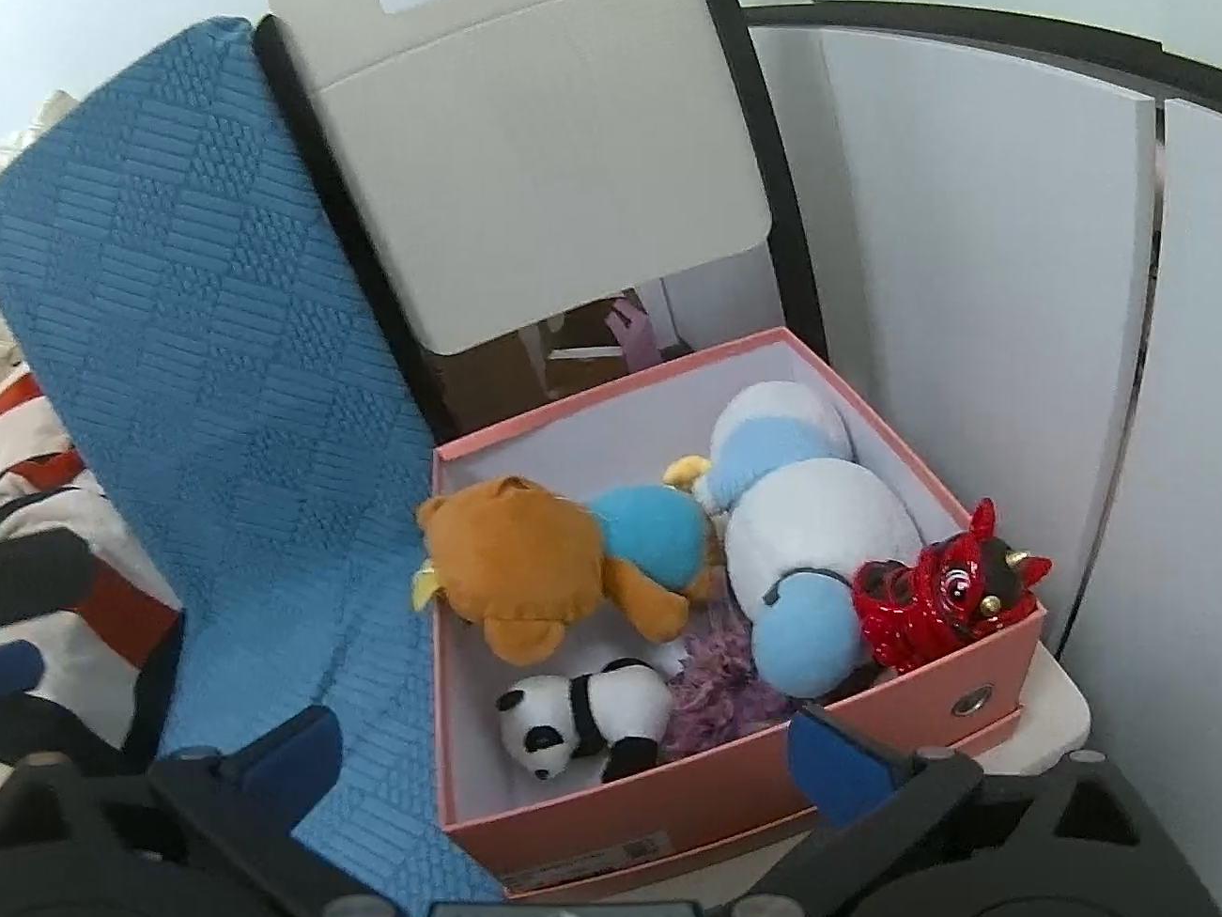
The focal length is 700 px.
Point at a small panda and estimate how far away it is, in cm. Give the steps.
Location: (587, 712)
Edges: (501, 742), (670, 709)
Size in the image = √((670 − 501)² + (742 − 709)²) = 172 px
Real size ≈ 10.3 cm
Distance = focal length × real size ÷ size in the image = 700 × 10.3 ÷ 172 = 41.9 cm
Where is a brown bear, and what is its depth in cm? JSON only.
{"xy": [547, 567], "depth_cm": 38.8}
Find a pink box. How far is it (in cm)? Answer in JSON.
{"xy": [703, 802], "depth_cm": 30.8}
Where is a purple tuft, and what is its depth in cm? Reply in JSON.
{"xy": [719, 690], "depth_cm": 39.7}
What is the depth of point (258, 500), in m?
0.610
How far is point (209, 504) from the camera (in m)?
0.606
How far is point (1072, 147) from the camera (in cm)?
25.8
